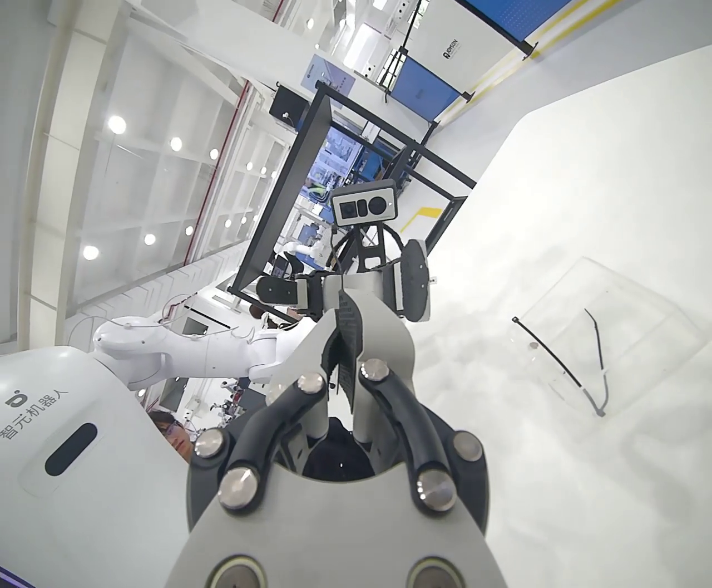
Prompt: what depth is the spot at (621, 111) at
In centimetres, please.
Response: ~31 cm.

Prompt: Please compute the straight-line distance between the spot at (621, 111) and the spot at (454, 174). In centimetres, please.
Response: ~53 cm.

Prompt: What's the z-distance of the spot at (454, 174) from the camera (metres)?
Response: ~0.82 m.

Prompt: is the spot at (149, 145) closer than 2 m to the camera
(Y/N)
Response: N.

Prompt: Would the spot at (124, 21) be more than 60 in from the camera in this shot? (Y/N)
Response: Y.

